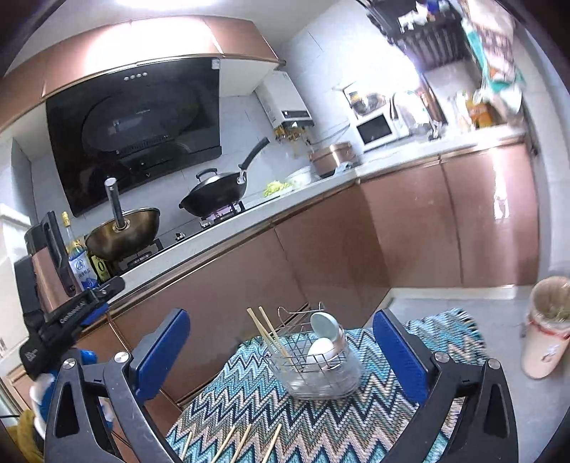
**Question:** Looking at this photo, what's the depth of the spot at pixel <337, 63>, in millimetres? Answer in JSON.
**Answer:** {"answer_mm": 1203}

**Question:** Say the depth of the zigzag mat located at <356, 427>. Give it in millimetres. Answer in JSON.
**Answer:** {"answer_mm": 236}

